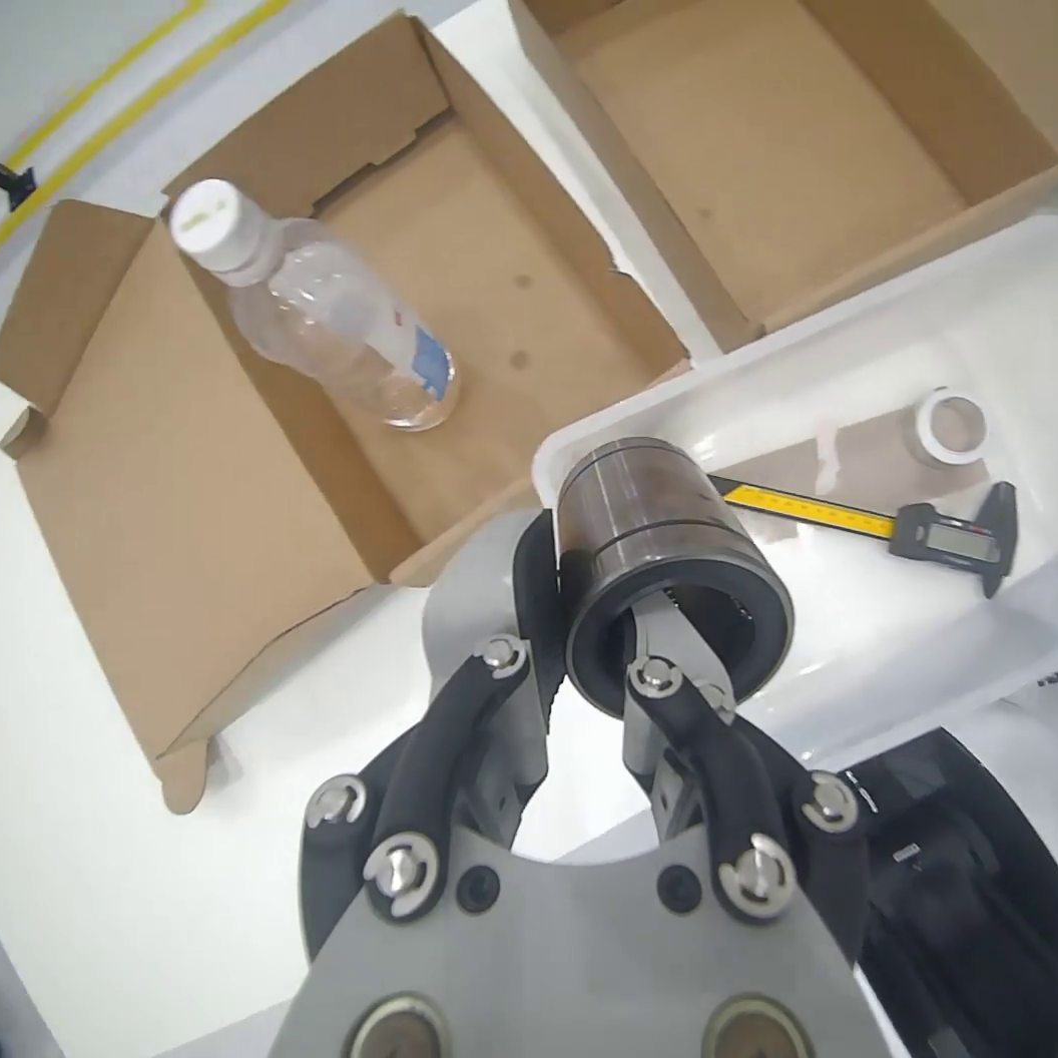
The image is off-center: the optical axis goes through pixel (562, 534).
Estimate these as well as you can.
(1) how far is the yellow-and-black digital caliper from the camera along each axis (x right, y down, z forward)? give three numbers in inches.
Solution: [8.6, -0.3, 11.2]
